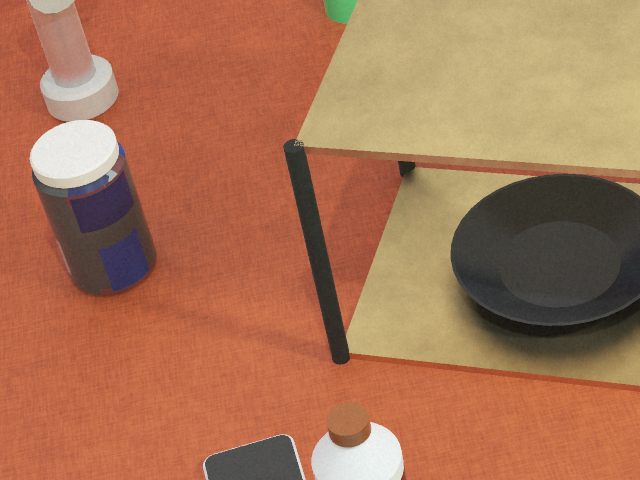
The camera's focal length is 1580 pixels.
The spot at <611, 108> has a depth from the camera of 1.13 meters.
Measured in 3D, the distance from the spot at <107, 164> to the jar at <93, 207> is 0.04 meters.
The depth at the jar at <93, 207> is 1.34 meters.
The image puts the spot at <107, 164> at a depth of 1.33 meters.
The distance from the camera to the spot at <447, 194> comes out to 1.43 meters.
